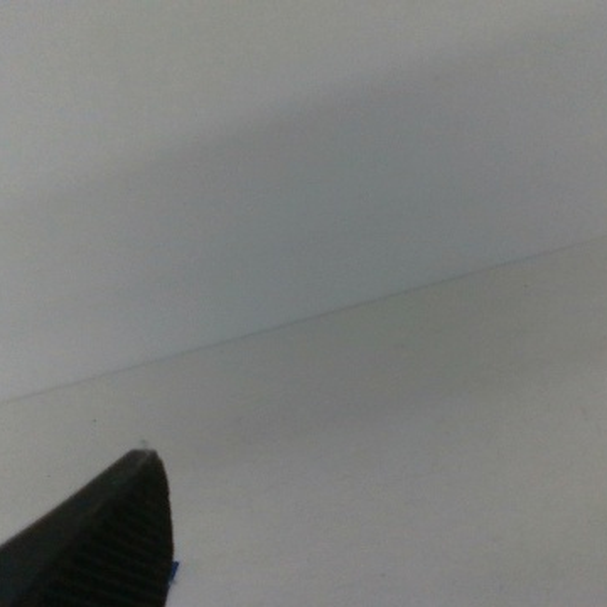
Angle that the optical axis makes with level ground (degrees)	23 degrees
